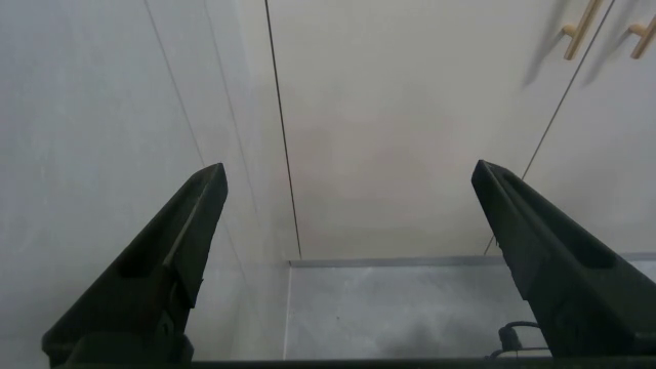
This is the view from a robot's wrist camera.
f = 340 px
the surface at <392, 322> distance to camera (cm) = 73.6
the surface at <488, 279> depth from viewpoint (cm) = 80.4
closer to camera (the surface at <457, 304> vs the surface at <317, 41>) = surface at <317, 41>
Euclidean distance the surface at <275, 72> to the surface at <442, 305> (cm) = 61.9
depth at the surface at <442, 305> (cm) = 76.3
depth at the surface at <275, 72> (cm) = 50.8
